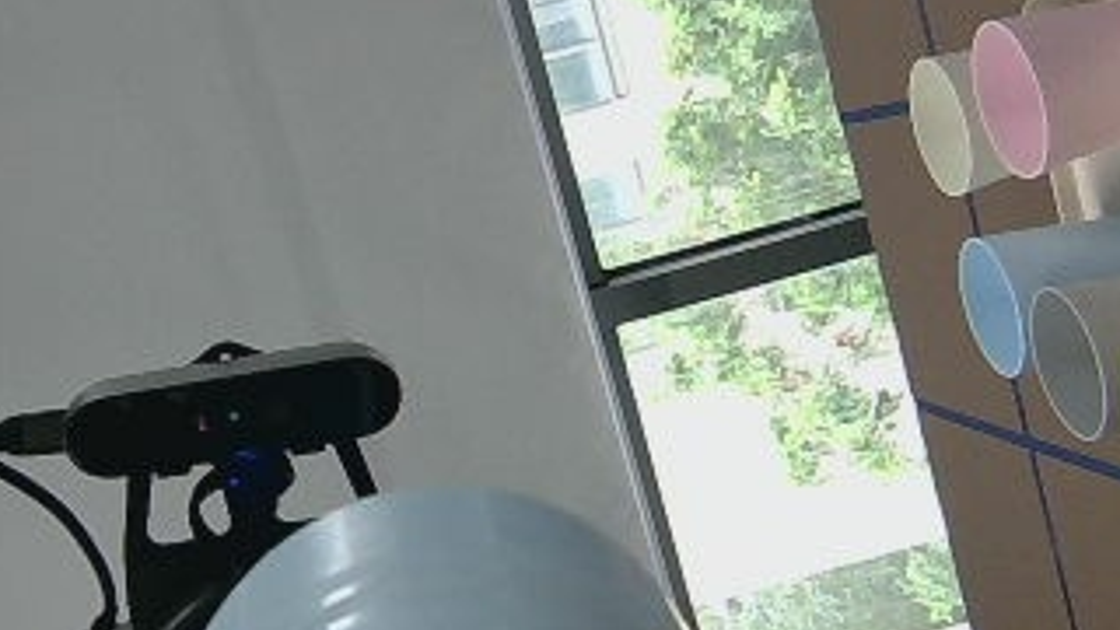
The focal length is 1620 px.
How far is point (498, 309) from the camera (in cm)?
225.4
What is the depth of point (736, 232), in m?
2.370
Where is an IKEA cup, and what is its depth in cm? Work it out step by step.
Pixel: (1002, 267)
Edge pixels: (971, 323), (1117, 213)
Span in the image = √((1117 - 971)² + (323 - 213)²) = 183 px
Physical span ≈ 9.6 cm
Depth = focal length · physical span / span in the image = 1620 · 9.6 / 183 = 85.0 cm
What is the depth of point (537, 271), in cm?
224.7
